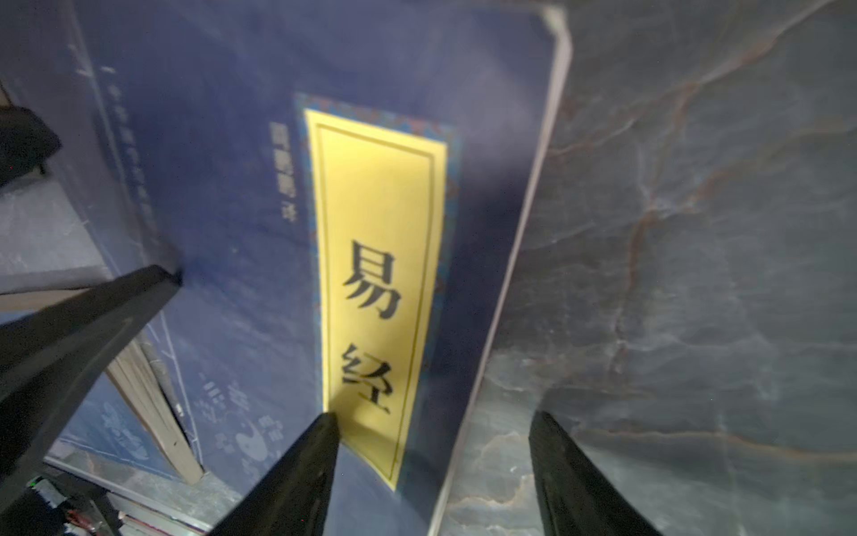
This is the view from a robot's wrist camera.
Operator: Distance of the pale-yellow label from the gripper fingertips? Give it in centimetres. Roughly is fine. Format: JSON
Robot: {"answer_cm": 8}
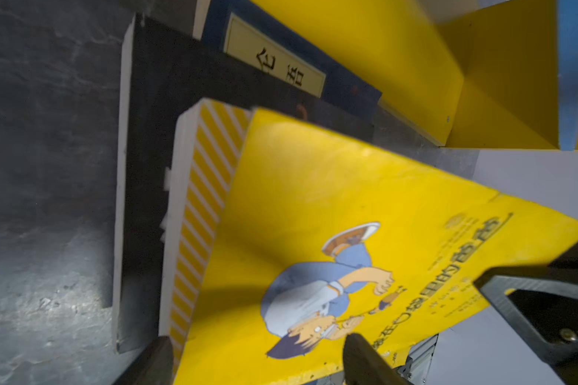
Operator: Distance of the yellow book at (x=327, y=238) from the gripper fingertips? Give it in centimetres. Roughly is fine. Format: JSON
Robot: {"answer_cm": 5}
